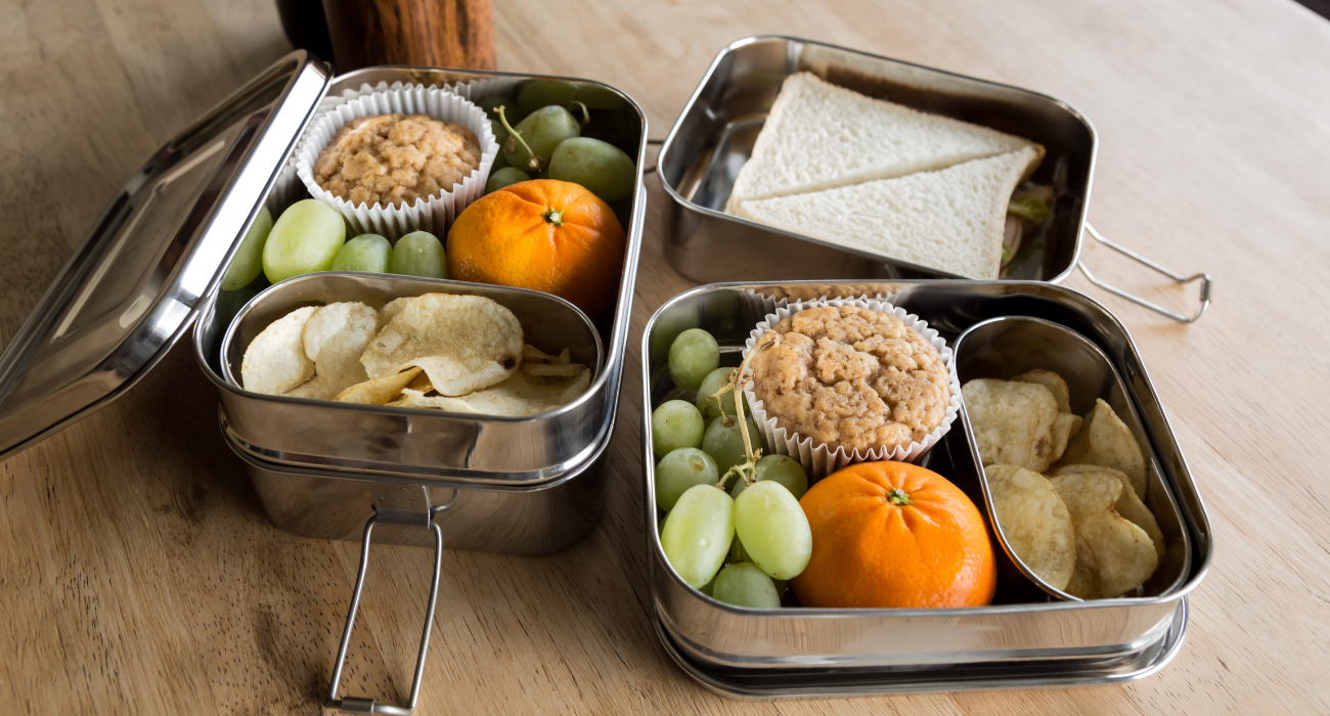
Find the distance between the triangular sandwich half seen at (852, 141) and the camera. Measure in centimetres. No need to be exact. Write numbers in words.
Forty-two centimetres
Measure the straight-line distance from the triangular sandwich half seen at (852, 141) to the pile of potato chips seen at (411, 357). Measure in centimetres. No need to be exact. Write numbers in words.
Twenty-three centimetres
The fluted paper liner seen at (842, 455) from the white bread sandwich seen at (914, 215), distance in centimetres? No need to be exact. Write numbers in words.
Fourteen centimetres
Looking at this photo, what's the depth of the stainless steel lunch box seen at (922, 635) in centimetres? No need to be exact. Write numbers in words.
Twenty-five centimetres
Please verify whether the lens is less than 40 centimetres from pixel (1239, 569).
Yes
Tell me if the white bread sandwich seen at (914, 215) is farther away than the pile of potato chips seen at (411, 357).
Yes
